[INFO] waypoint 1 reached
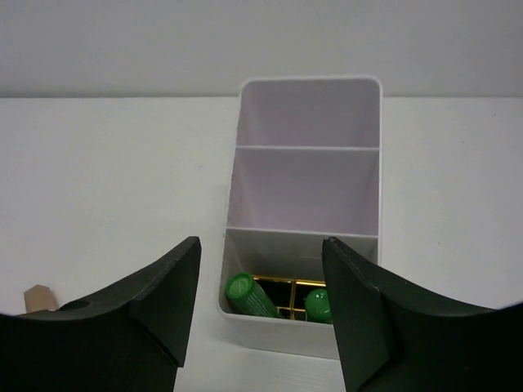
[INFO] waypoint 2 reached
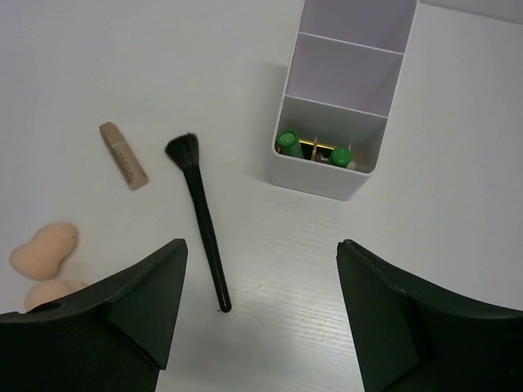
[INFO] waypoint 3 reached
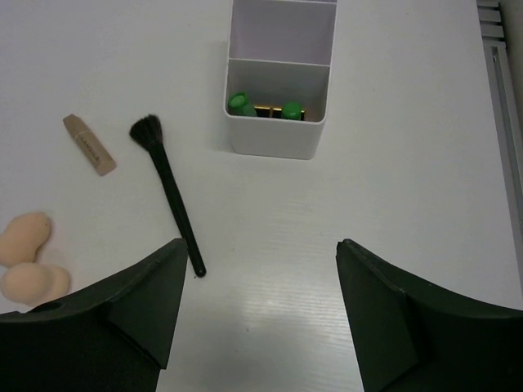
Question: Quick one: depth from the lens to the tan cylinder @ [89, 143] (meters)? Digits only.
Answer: 0.341

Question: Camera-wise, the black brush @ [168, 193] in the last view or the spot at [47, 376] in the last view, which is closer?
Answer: spot at [47, 376] in the last view

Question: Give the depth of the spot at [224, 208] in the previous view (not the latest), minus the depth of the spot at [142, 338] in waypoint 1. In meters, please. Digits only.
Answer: 0.254

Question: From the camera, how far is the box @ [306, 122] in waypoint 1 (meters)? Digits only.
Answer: 0.247

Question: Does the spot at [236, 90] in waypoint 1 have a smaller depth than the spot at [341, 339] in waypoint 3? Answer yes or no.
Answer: No.

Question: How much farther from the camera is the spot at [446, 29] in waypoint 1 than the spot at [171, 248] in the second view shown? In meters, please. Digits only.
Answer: 0.218

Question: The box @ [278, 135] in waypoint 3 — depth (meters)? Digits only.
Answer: 0.310

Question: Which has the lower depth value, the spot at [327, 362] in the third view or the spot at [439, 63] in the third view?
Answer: spot at [327, 362] in the third view

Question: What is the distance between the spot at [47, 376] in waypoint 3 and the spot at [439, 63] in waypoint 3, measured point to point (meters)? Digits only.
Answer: 0.476

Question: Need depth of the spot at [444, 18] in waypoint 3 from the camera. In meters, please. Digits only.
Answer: 0.429

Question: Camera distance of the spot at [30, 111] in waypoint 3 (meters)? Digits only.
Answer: 0.377

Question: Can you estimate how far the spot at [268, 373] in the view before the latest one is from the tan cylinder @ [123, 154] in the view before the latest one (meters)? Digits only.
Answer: 0.255

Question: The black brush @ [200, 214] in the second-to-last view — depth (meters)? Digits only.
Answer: 0.323

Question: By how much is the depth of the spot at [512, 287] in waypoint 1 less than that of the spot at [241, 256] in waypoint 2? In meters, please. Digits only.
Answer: 0.073

